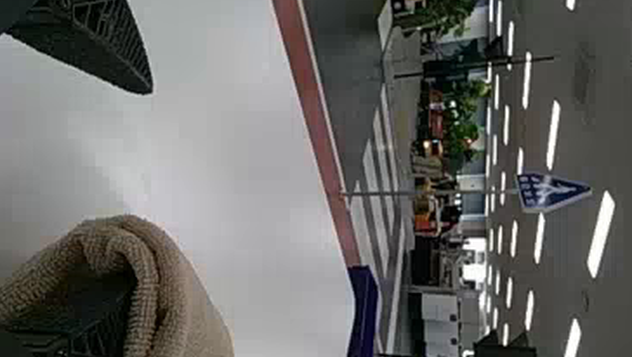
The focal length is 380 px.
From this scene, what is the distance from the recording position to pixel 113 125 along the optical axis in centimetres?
23.5

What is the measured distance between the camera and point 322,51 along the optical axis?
11.181 feet

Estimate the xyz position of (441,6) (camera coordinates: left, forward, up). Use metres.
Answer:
(-2.743, 8.338, 3.788)

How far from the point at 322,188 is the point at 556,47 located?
7.039m

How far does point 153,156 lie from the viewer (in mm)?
268

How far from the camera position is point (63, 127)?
7.97 inches

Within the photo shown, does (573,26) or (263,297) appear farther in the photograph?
(573,26)

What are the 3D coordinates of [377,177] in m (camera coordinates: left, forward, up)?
(-0.887, 5.538, 0.011)

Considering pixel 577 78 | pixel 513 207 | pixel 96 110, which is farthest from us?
pixel 513 207

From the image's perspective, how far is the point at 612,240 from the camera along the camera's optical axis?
448.1cm

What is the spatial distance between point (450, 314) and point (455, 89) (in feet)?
16.901

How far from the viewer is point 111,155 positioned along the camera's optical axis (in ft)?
0.766

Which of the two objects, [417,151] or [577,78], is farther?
[417,151]

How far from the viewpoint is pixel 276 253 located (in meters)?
0.456

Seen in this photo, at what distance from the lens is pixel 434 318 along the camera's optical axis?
8115 millimetres

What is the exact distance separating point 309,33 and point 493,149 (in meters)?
7.141

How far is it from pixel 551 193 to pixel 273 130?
3.188 m
